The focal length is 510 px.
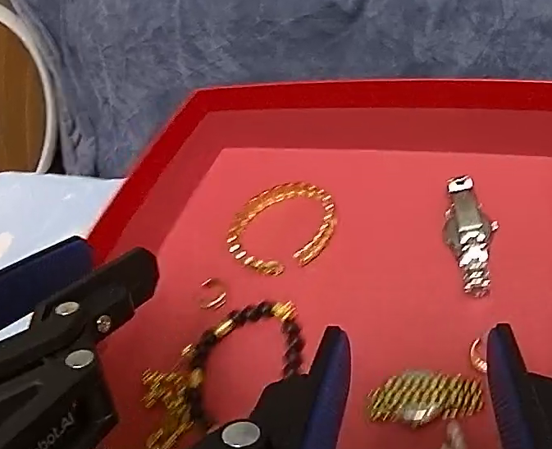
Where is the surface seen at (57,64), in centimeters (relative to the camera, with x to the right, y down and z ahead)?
(-52.0, -34.6, 104.4)

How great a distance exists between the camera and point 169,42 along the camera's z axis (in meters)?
0.857

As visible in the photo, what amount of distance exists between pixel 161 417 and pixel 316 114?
0.605 feet

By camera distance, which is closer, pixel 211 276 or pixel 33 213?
pixel 211 276

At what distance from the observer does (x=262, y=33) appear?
750 mm

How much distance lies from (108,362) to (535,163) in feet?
0.830

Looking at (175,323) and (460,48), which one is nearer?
(175,323)

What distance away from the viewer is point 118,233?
0.271 m

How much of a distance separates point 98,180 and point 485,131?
0.949ft

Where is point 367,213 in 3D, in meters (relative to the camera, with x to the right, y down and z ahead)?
(0.048, -0.006, 0.261)

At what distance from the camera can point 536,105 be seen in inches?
8.70

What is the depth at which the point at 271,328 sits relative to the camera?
0.236 metres

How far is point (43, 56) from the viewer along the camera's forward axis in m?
1.026

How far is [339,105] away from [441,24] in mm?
408

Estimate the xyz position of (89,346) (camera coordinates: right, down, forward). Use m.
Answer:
(-0.048, 0.030, 0.118)

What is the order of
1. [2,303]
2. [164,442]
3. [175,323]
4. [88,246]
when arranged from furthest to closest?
[175,323] > [164,442] > [88,246] > [2,303]

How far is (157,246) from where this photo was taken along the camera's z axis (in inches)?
11.77

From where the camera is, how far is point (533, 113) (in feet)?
0.738

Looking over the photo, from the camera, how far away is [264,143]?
1.062ft

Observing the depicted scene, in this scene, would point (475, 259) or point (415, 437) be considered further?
point (475, 259)

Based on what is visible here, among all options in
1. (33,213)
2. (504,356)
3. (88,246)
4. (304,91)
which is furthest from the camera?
(33,213)

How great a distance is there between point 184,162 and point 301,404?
0.791 feet

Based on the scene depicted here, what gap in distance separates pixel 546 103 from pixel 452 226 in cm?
7.9
